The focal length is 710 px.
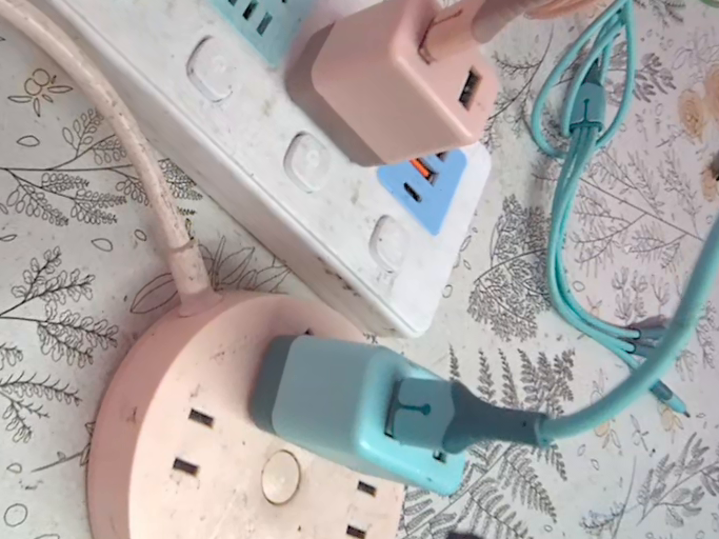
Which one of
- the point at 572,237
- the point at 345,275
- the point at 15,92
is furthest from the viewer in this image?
the point at 572,237

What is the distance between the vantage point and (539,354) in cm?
35.4

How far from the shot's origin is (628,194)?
0.410m

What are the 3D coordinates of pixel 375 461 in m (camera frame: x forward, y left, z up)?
(0.184, -0.001, -0.042)

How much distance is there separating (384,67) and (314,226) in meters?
0.056

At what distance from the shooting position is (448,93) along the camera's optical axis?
0.649ft

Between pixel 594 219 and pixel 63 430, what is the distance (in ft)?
0.925

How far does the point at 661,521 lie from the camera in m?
0.416

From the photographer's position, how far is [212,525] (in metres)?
0.202

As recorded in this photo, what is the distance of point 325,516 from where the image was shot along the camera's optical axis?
0.755 feet

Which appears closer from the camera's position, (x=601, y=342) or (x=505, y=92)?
(x=505, y=92)

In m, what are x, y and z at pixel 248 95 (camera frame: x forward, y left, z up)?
(0.209, 0.034, 0.049)

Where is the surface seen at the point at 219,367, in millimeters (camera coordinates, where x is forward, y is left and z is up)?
(203, 41, -26)

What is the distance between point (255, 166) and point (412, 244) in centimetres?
6.9

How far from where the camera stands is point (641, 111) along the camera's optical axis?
1.384ft

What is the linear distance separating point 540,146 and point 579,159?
0.67 inches

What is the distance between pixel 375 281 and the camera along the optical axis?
0.796 feet

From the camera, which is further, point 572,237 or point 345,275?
point 572,237

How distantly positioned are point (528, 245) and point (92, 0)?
23.6cm

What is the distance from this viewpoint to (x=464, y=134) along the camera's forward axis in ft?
0.666

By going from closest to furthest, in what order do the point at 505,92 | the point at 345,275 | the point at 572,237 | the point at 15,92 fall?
the point at 15,92
the point at 345,275
the point at 505,92
the point at 572,237

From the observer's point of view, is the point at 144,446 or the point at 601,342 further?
the point at 601,342

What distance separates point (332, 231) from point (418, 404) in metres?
0.069
